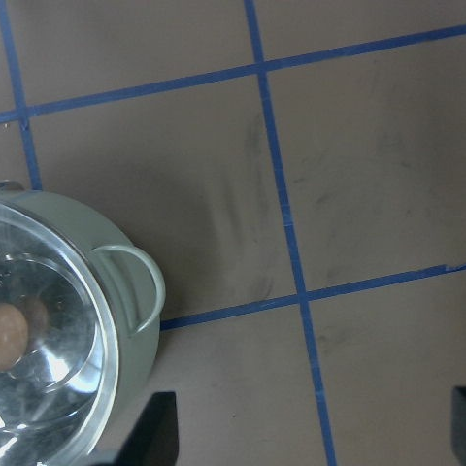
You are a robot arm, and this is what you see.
Looking down the gripper's axis, the fingertips are behind the pot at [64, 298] by 25 centimetres.
The arm's lateral step to align the jaws with the pot is 21 centimetres left.
